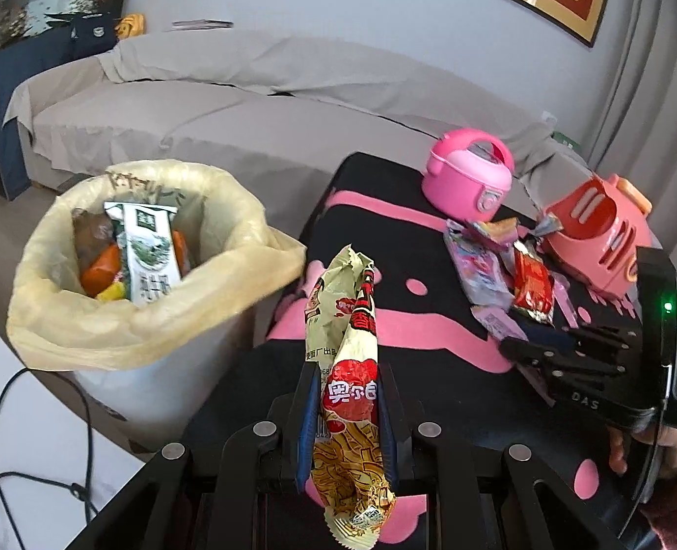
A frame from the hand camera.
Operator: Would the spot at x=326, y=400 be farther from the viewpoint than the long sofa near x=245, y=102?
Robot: No.
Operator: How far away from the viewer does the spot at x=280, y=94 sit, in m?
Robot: 1.058 metres.
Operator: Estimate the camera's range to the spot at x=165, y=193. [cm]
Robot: 28.3 centimetres.
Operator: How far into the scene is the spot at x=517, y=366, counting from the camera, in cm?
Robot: 21.8 centimetres.
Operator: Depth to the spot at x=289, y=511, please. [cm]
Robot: 11.5 centimetres.
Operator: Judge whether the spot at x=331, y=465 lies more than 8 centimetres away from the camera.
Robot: Yes.
